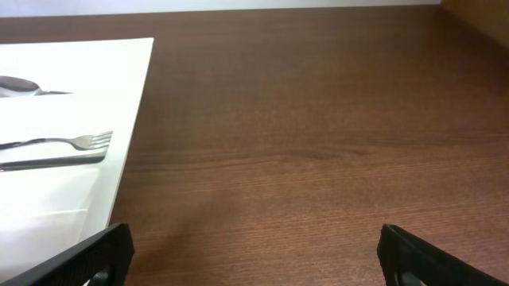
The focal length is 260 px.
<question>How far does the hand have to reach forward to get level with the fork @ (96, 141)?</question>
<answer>19.5 centimetres</answer>
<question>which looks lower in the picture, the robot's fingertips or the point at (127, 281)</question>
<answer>The point at (127, 281)</answer>
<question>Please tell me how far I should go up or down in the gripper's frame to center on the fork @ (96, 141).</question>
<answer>5.1 centimetres down</answer>
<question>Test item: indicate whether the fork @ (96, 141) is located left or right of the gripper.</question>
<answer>Left</answer>
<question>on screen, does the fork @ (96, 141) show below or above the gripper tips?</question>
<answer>Above</answer>
